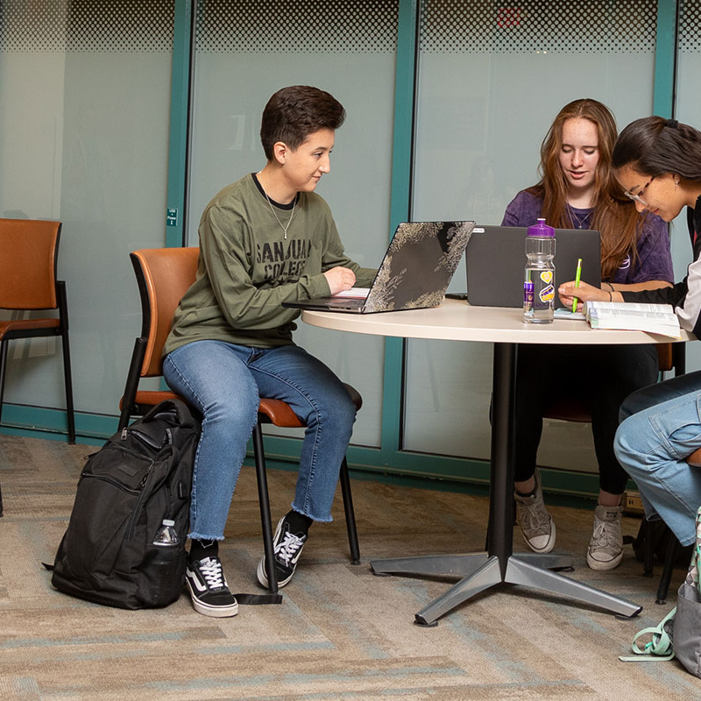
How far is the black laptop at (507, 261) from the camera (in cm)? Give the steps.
Opposite edges: (465, 268), (600, 268)
True size: about 34.1 cm
Size in pixels = 600 - 465 = 135 px
Focal length: about 1130 px
Distance = focal length * true size / size in pixels = 1130 * 34.1 / 135 = 285.4 cm
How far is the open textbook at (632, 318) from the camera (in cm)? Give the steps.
Opposite edges: (585, 310), (679, 323)
True size: about 20.7 cm
Size in pixels = sqrt((679 - 585)^2 + (323 - 310)^2) = 95 px
Distance = focal length * true size / size in pixels = 1130 * 20.7 / 95 = 246.2 cm
